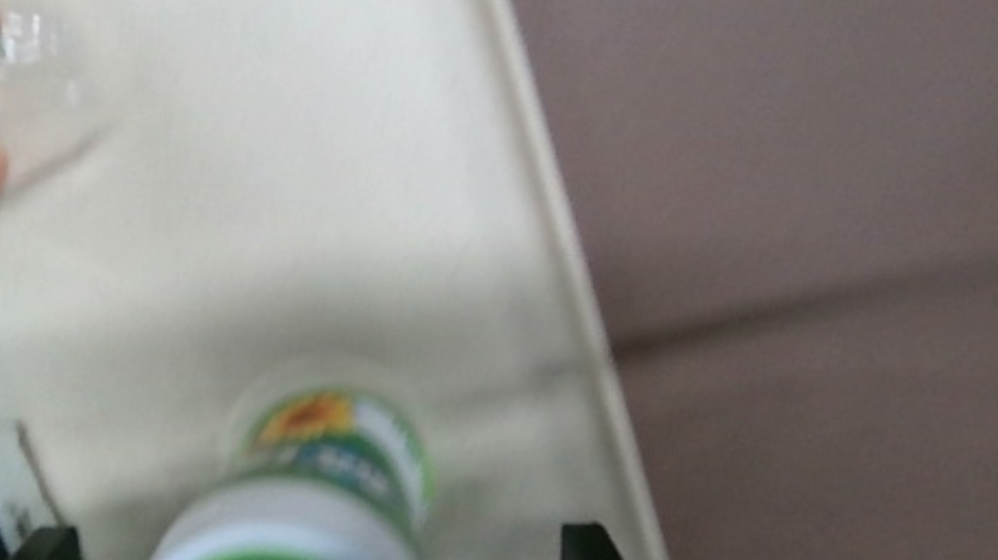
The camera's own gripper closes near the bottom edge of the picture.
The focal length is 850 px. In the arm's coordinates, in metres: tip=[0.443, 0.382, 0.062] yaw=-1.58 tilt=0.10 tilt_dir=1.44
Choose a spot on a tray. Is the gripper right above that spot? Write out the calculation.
Tray: pixel (316, 169)
Where the gripper would land: (328, 535)
Gap right in the image ≈ -0.012 m
Gap up in the image ≈ 0.065 m
Image right, in the arm's axes = (cos(yaw), sin(yaw)) = (cos(-1.58), sin(-1.58)) = (-0.009, -1.000)
Image up, in the arm's axes = (-sin(yaw), cos(yaw)) = (1.000, -0.009)
Move = gap right × image right + gap up × image up = -0.012 × (-0.009, -1.000) + 0.065 × (1.000, -0.009) = (0.065, 0.011) m
Goal = tip + move = (0.443, 0.382) + (0.065, 0.011) = (0.508, 0.393) m
Distance to move = √(0.065² + 0.011²) = 0.066 m
Lined up (within 0.02 m)? 0.066 ≥ 0.02, so no
